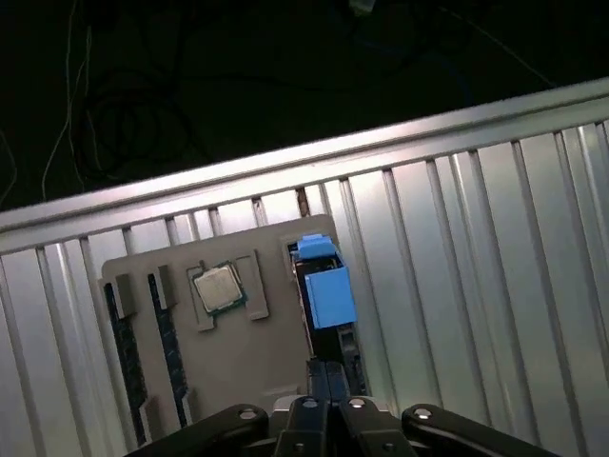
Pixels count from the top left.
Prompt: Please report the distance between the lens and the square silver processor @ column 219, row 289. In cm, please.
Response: about 31.5 cm

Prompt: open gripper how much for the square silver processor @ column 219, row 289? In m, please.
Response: about 0.035 m

